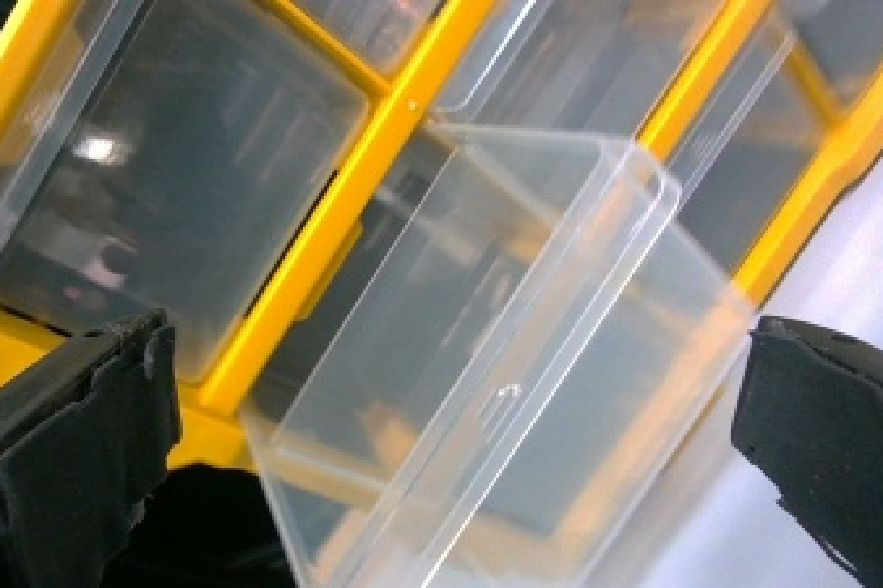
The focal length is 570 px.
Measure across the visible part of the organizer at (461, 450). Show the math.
Physical size ≈ 10.7 cm
Edges: (358, 300), (638, 496)
Size in pixels = √((638 − 358)² + (496 − 300)²) = 342 px
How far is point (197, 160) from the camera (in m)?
0.175
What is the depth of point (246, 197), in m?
0.183
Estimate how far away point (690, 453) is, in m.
0.276
